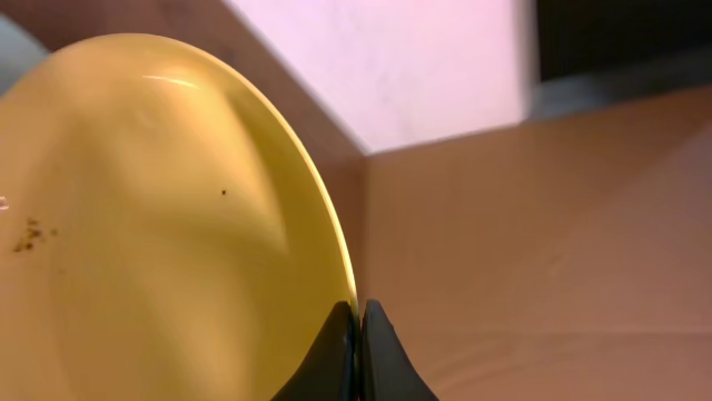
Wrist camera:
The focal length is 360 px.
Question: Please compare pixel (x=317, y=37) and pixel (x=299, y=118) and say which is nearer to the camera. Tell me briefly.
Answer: Comparing pixel (x=317, y=37) and pixel (x=299, y=118), the smaller distance from the camera belongs to pixel (x=317, y=37).

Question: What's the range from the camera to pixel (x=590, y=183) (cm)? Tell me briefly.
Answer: Measured from the camera, pixel (x=590, y=183) is 65.4 centimeters away.

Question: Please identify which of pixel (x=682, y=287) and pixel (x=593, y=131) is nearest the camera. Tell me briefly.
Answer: Of pixel (x=682, y=287) and pixel (x=593, y=131), the camera is closer to pixel (x=682, y=287).

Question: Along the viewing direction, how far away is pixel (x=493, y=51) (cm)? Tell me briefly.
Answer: Pixel (x=493, y=51) is at a depth of 58.2 centimeters.

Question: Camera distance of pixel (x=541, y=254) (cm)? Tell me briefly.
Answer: The depth of pixel (x=541, y=254) is 64.8 centimeters.

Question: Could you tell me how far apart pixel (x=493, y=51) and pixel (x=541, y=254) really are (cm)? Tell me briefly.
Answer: The actual distance between pixel (x=493, y=51) and pixel (x=541, y=254) is close to 36.2 centimeters.

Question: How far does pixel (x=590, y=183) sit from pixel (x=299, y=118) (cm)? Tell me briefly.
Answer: Pixel (x=299, y=118) and pixel (x=590, y=183) sit about 54.1 centimeters from each other.

